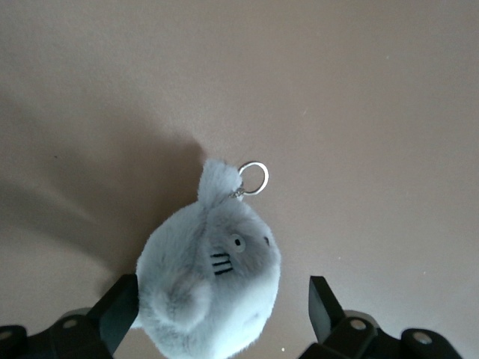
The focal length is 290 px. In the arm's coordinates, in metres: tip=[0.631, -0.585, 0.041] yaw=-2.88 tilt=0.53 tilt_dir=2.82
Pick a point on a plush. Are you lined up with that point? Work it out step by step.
Plush: pixel (208, 265)
Where the gripper would land: (223, 292)
Gap right in the picture ≈ -0.011 m
Gap up in the picture ≈ 0.031 m
Picture right, in the arm's axes = (cos(yaw), sin(yaw)) = (cos(-2.88), sin(-2.88)) = (-0.966, -0.259)
Picture up, in the arm's axes = (-sin(yaw), cos(yaw)) = (0.259, -0.966)
Move = gap right · picture right + gap up · picture up = -0.011 · (-0.966, -0.259) + 0.031 · (0.259, -0.966) = (0.019, -0.027) m
Target = tip + move = (0.631, -0.585) + (0.019, -0.027) = (0.650, -0.612) m
Distance to move = √(0.019² + (-0.027)²) = 0.033 m
Lined up (within 0.02 m)? 0.033 ≥ 0.02, so no
